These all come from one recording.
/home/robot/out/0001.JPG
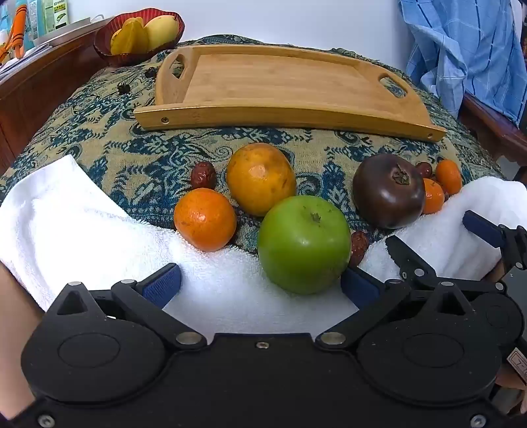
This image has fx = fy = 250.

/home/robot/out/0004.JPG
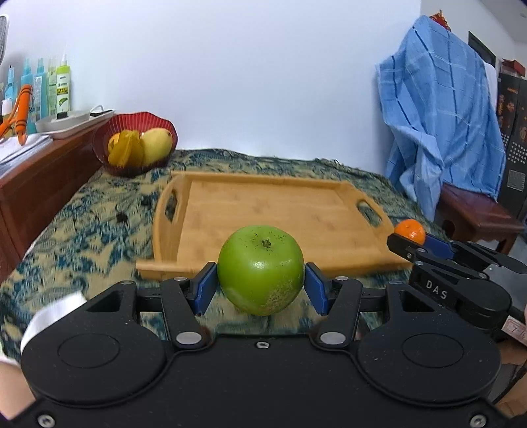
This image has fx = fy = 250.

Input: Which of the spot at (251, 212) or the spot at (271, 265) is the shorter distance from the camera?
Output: Looks like the spot at (271, 265).
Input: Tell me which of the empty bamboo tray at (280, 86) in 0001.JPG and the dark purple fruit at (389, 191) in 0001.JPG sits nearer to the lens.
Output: Closer: the dark purple fruit
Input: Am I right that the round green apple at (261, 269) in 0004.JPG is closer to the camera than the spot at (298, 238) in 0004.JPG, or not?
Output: Yes.
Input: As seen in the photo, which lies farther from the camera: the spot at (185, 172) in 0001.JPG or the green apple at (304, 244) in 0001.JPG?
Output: The spot at (185, 172) in 0001.JPG sits farther back.
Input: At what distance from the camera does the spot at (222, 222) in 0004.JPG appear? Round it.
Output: It's 37 centimetres away.
